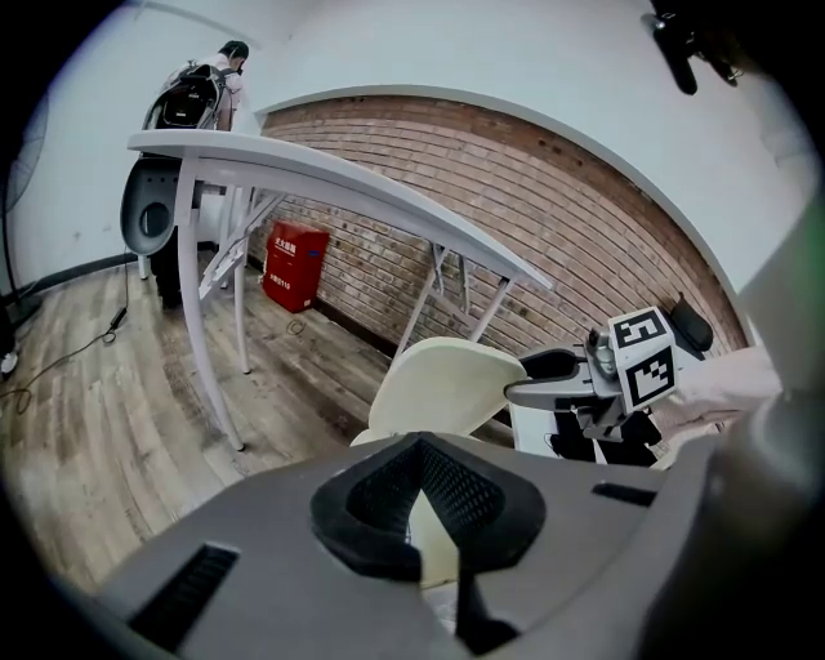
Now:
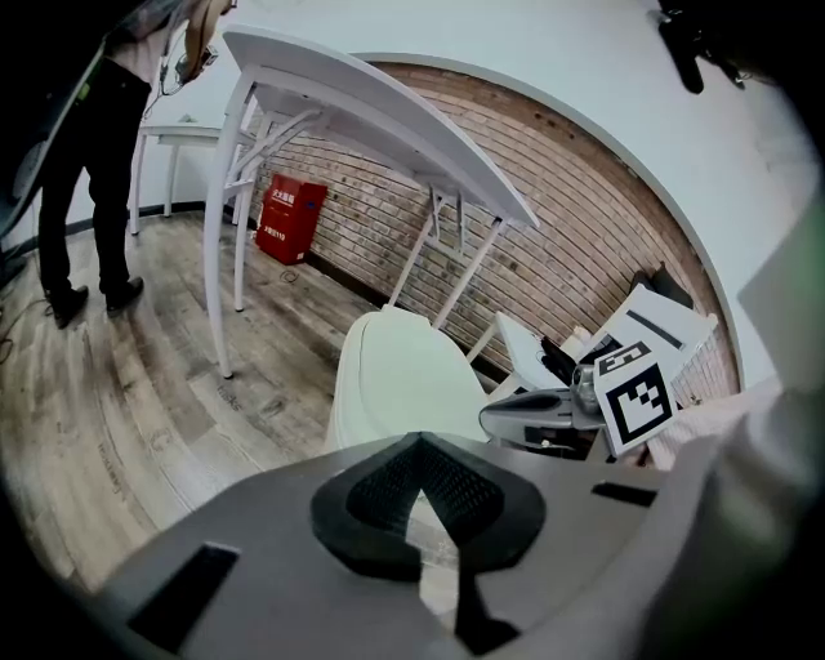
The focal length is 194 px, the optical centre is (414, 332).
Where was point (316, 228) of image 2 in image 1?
[321, 275]
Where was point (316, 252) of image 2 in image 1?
[322, 298]
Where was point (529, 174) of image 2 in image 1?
[536, 211]
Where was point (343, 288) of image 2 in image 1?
[350, 335]
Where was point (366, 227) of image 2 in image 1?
[370, 275]
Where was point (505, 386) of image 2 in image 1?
hidden
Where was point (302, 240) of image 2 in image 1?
[307, 288]
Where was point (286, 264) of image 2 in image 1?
[293, 312]
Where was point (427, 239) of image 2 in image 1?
[431, 291]
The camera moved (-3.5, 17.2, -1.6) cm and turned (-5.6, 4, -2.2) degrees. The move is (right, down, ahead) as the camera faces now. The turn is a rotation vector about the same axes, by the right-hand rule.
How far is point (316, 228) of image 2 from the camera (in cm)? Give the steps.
Same point in image 1: (321, 275)
Lens distortion: too large to triangulate
Depth: about 113.8 cm
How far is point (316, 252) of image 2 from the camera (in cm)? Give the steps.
Same point in image 1: (322, 298)
Lens distortion: too large to triangulate
Depth: about 120.4 cm
